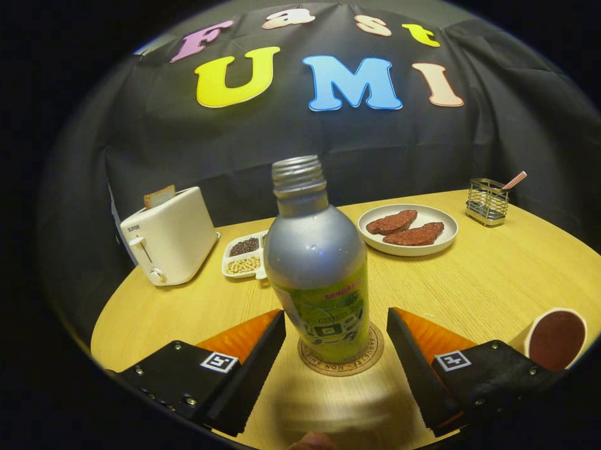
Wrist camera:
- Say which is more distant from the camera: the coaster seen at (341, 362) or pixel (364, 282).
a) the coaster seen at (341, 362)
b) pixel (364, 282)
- a
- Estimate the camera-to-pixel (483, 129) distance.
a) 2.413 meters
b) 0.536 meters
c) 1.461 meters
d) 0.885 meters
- b
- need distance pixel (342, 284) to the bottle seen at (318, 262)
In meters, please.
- 0.018 meters.
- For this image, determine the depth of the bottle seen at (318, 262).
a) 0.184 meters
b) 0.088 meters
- b
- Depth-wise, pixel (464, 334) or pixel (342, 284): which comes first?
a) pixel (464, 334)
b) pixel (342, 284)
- b
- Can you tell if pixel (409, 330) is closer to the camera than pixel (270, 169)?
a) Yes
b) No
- a
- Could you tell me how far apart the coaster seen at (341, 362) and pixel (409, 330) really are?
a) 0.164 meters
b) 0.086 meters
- b
